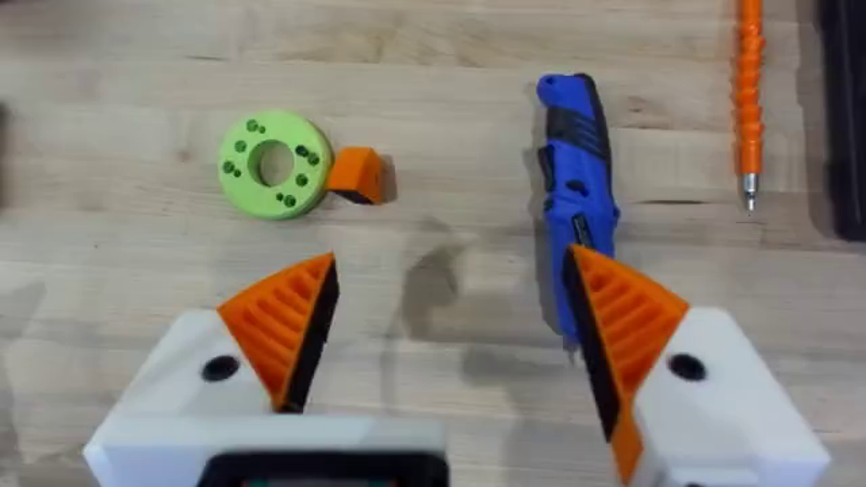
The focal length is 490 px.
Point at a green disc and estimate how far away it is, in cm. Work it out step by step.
Location: (278, 202)
Edges: (275, 112), (275, 218)
Size in pixels = 218 - 112 = 106 px
Real size ~ 8.5 cm
Depth = focal length * real size / size in pixels = 490 * 8.5 / 106 = 39.3 cm
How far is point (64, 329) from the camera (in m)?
0.42
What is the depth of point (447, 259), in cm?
40.5
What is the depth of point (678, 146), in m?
0.40
